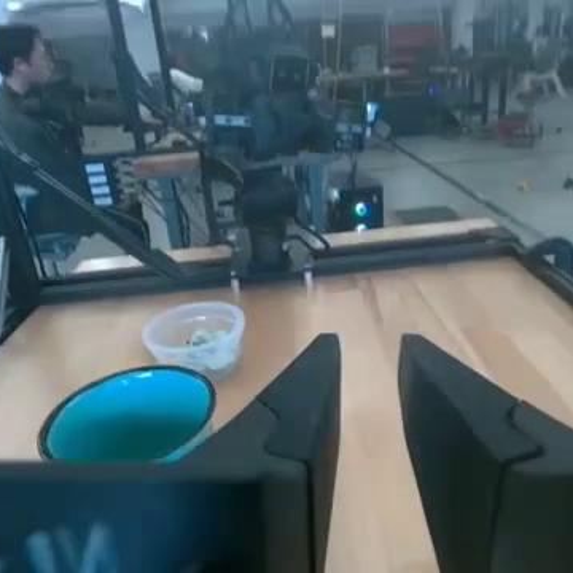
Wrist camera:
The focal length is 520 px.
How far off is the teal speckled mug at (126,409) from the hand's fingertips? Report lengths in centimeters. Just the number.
32.3
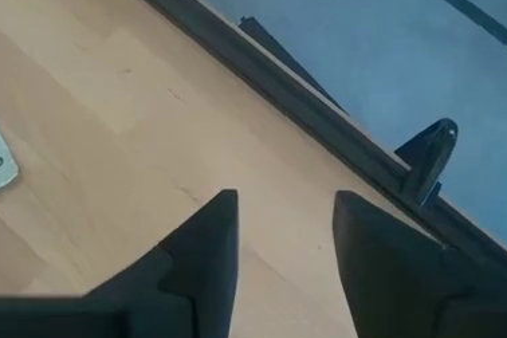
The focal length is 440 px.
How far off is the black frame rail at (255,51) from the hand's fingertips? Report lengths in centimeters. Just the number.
25.0
